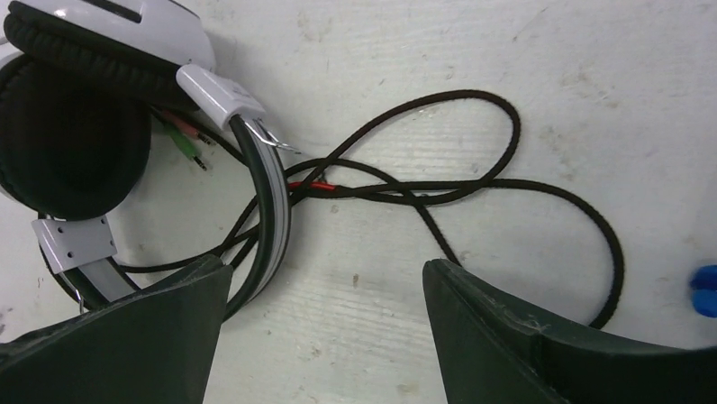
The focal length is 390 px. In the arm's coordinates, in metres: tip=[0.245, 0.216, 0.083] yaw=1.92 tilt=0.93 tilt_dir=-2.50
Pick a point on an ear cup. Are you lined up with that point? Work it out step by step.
Ear cup: pixel (59, 135)
Where the gripper would land if lowered straight down: (377, 247)
Error right in the image ≈ -0.162 m
Error up in the image ≈ 0.063 m
Image right, in the arm's axes = (cos(yaw), sin(yaw)) = (cos(1.92), sin(1.92)) = (-0.342, 0.940)
Image up, in the arm's axes = (-sin(yaw), cos(yaw)) = (-0.940, -0.342)
Move = error right × image right + error up × image up = -0.162 × (-0.342, 0.940) + 0.063 × (-0.940, -0.342) = (-0.004, -0.174) m
Target = tip + move = (0.245, 0.216) + (-0.004, -0.174) = (0.241, 0.042) m
Length of the move = √((-0.004)² + (-0.174)²) = 0.174 m
Lined up (within 0.02 m)? 0.174 ≥ 0.02, so no
